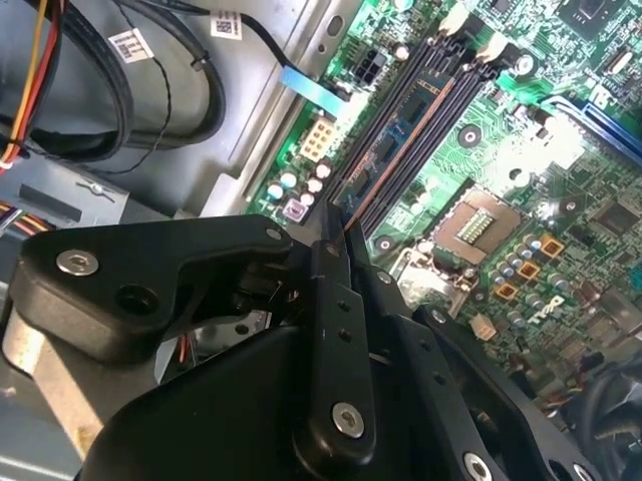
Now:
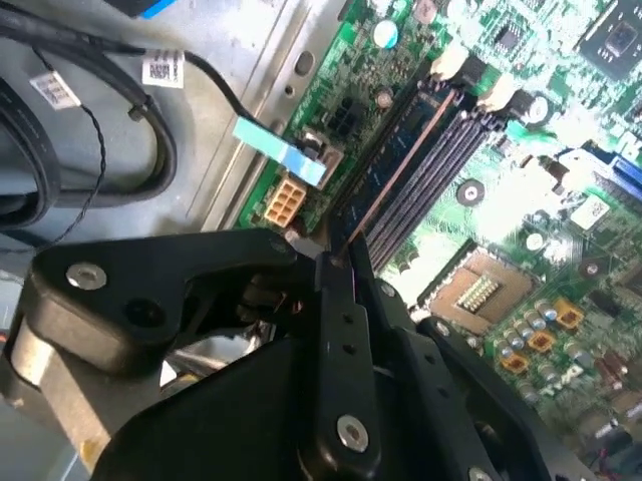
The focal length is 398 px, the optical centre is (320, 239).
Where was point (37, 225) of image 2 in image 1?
[104, 165]
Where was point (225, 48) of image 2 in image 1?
[270, 12]
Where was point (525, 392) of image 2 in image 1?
[514, 319]
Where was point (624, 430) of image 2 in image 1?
[598, 352]
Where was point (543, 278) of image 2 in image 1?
[529, 213]
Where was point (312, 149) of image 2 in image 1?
[344, 93]
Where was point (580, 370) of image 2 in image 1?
[561, 300]
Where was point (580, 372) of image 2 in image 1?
[561, 301]
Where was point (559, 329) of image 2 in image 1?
[543, 260]
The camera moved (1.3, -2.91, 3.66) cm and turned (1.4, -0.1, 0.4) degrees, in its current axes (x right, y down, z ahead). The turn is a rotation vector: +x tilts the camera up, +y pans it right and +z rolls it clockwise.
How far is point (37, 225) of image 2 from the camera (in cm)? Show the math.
Match in image 1: (104, 165)
Lens distortion: small
Without the rotation = (104, 165) rotated by (-1.4, 0.1, -0.4) degrees = (105, 177)
Parallax in x = 105 - 37 = 68 px
Pixels from centre = 105 - 320 = -215 px
Depth = (focal length * move right - pixels from centre * move ahead) / parallax = (398 * 1.3 - (-215) * 3.66) / 68 = (517.4 - (-786.9)) / 68 = 1304.3 / 68 = 19.2 cm
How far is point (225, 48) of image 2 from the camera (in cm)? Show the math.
Match in image 1: (270, 12)
Lens distortion: small
Without the rotation = (270, 12) rotated by (-1.4, 0.1, -0.4) degrees = (270, 25)
Parallax in x = 270 - 225 = 45 px
Pixels from centre = 270 - 320 = -50 px
Depth = (focal length * move right - pixels from centre * move ahead) / parallax = (398 * 1.3 - (-50) * 3.66) / 45 = (517.4 - (-183)) / 45 = 700.4 / 45 = 15.6 cm
